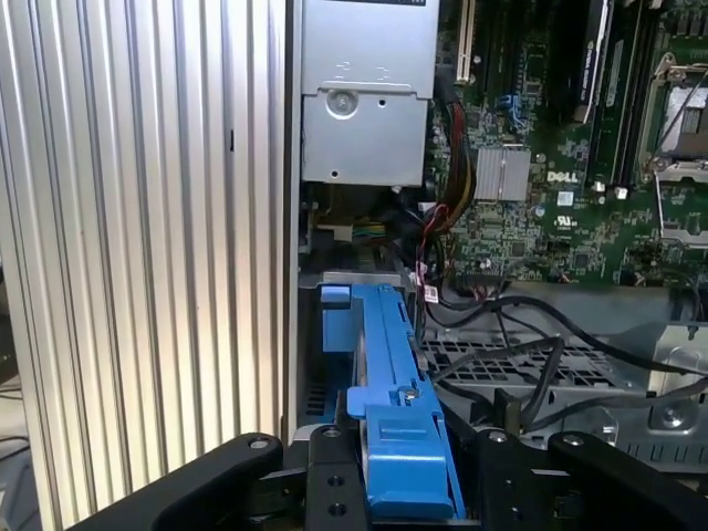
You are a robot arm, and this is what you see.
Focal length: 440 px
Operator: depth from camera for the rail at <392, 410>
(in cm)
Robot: About 11.9 centimetres
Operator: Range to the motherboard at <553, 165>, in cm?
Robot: About 37.9 centimetres
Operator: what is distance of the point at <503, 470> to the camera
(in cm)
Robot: About 9.2 centimetres
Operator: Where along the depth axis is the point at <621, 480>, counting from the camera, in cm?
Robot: About 9.4 centimetres
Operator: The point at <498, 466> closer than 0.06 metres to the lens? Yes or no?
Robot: No
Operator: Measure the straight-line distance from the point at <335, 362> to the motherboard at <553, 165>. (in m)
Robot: About 0.252 metres
